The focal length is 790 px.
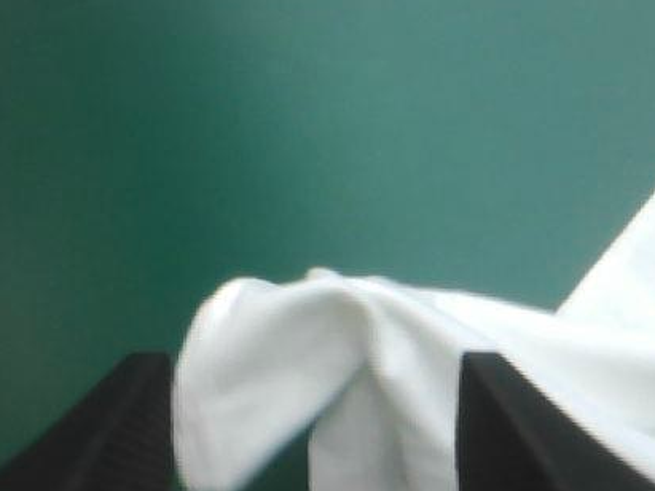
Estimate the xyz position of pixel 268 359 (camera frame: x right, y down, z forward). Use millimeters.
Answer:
(-19, 36, 253)

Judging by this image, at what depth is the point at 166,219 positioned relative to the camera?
11.62 inches

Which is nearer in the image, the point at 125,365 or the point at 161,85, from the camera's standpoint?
the point at 125,365

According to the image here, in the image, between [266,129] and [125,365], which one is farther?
[266,129]

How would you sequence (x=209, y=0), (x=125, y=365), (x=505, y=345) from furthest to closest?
(x=209, y=0)
(x=505, y=345)
(x=125, y=365)

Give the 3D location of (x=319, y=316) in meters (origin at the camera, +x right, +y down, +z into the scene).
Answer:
(-0.003, 0.022, 0.248)

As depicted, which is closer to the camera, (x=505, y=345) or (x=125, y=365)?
(x=125, y=365)

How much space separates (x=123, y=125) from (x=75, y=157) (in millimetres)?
23

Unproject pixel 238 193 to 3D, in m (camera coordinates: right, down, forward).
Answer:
(-0.034, -0.020, 0.295)

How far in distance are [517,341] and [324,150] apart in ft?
0.335

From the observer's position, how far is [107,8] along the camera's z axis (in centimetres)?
34.2

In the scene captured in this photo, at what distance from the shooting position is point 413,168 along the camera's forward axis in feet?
0.944

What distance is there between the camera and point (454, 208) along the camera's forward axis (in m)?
0.279

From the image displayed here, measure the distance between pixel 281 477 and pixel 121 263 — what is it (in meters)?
0.098

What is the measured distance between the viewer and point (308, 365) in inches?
9.90

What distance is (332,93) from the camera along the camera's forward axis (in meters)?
0.306

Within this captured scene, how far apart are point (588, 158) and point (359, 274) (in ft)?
0.297

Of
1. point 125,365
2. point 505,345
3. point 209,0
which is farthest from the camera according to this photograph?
point 209,0

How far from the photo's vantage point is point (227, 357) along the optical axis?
0.832ft

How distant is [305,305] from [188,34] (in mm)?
145

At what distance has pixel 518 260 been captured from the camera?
10.54 inches

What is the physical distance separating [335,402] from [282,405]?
1.7 cm

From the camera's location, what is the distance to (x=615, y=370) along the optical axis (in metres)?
0.238
